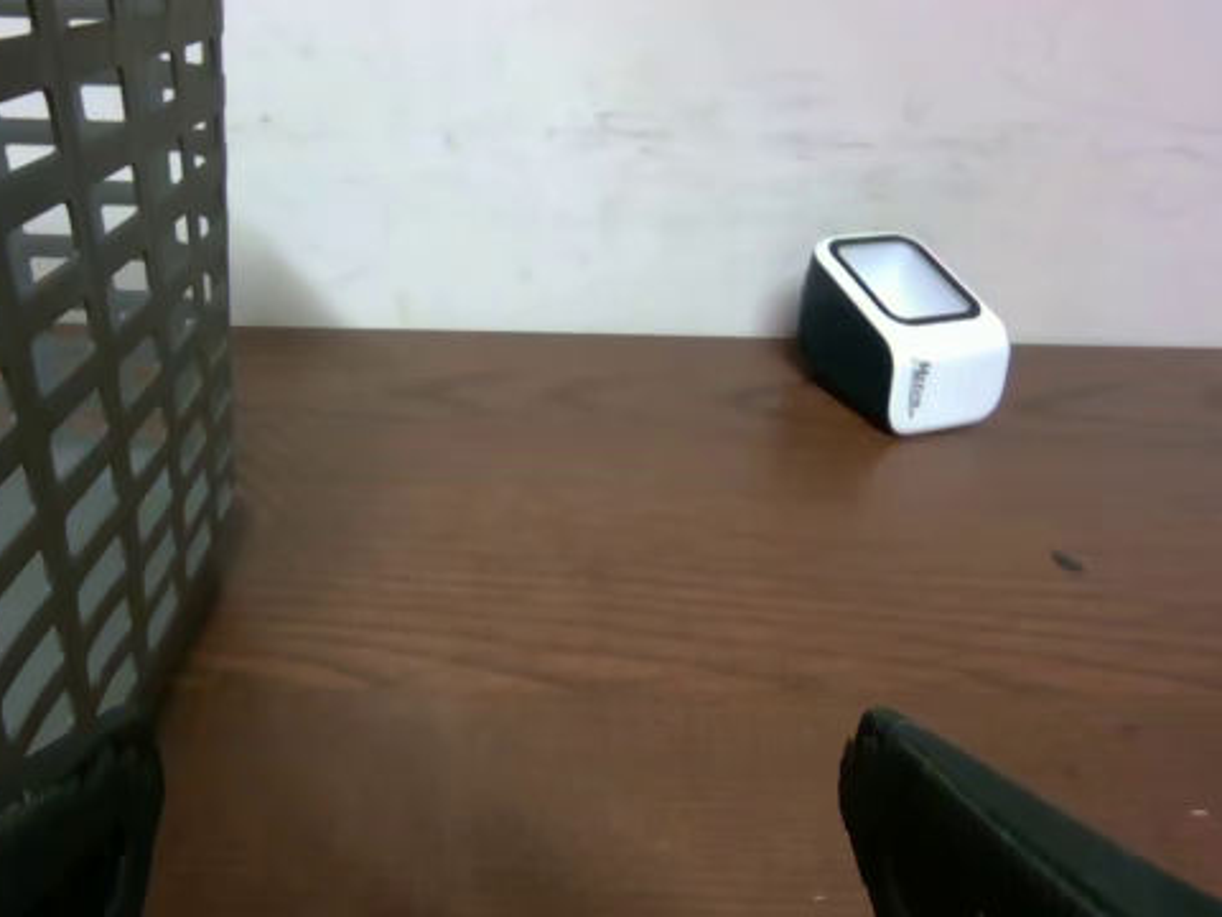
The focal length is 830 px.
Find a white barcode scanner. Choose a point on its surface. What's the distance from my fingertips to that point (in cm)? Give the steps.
Where the fingertips would meet: pixel (488, 752), depth ≈ 9.5 cm
White barcode scanner: pixel (902, 340), depth ≈ 46.5 cm
Forward = object depth − fingertip depth = 46.5 − 9.5 = 37.0 cm
Right of the fingertips ≈ 23.0 cm
Down from the fingertips ≈ -10.1 cm
Distance = √(forward² + right² + down²) = √(37.0² + 23.0² + (-10.1)²) = 44.7 cm
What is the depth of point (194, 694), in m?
0.310
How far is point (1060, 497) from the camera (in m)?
0.443
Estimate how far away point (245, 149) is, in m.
0.555
